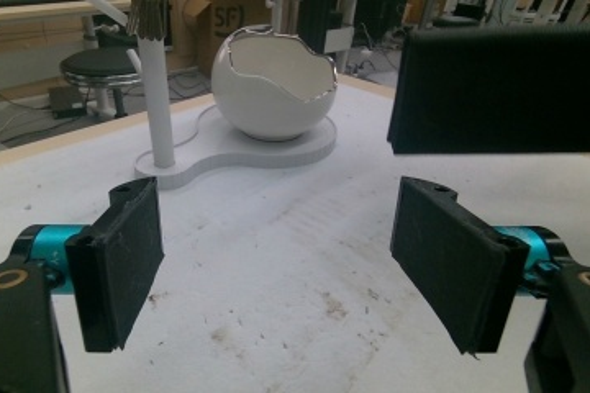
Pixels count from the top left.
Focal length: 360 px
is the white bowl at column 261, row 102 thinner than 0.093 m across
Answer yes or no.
no
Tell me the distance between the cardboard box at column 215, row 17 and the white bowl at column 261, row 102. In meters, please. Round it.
2.4
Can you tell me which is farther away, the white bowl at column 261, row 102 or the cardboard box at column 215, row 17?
cardboard box
